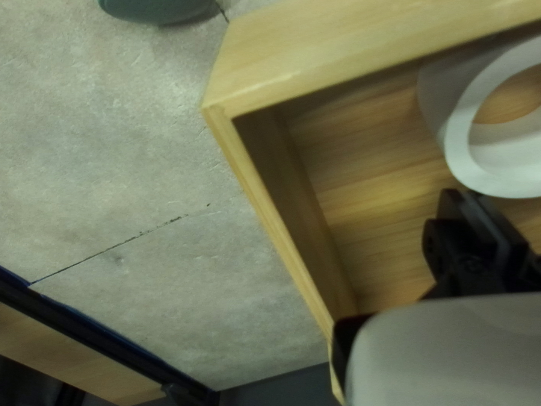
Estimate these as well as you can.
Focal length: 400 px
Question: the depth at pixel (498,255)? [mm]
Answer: The camera is separated from pixel (498,255) by 116 mm.

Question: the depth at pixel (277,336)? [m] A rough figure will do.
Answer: In this image, the depth of pixel (277,336) is roughly 0.48 m.

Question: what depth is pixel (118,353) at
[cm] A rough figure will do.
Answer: Pixel (118,353) has a depth from the camera of 47 cm.

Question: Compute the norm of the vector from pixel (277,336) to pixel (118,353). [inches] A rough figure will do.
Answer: Pixel (277,336) and pixel (118,353) sit about 7 in from each other.

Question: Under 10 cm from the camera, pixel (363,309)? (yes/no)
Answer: no

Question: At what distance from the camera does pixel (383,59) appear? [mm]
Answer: From the viewpoint of this photo, pixel (383,59) is 89 mm away.

